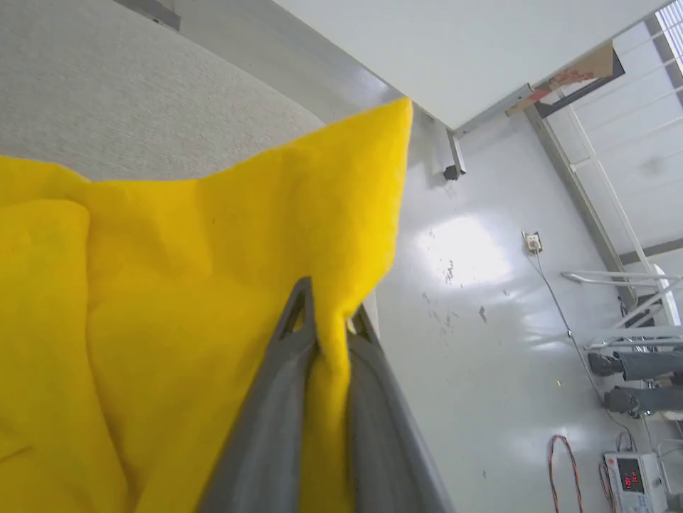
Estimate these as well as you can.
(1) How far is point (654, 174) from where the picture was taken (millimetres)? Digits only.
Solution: 2524
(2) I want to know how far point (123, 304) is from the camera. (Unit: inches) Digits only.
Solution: 5.5
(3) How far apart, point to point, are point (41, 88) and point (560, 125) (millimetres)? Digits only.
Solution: 3319
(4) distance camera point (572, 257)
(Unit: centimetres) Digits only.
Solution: 215.4
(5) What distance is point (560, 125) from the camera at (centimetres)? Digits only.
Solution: 279.3
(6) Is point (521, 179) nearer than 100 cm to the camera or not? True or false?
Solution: false
